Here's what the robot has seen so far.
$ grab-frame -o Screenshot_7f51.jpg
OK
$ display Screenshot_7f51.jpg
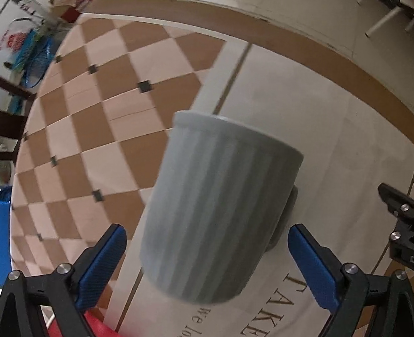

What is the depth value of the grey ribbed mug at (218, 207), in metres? 0.10 m
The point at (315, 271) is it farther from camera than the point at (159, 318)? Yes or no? no
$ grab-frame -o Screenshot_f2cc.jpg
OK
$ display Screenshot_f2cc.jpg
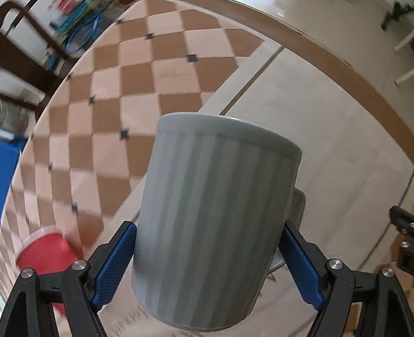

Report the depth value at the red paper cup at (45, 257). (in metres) 0.17 m
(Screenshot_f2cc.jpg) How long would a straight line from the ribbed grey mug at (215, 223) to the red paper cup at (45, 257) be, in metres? 0.23 m
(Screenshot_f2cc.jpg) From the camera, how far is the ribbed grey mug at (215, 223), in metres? 0.08 m
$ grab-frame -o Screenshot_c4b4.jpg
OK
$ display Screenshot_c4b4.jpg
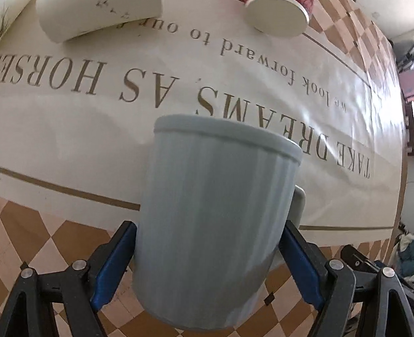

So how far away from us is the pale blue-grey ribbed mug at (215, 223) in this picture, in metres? 0.08 m
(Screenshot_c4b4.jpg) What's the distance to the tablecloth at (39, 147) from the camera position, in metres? 0.12 m
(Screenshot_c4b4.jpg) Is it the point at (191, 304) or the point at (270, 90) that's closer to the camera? the point at (191, 304)
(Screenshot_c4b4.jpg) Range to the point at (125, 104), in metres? 0.14 m
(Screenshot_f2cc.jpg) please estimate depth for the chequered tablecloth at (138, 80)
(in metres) 0.24 m
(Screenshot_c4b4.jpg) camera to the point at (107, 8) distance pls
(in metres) 0.09 m
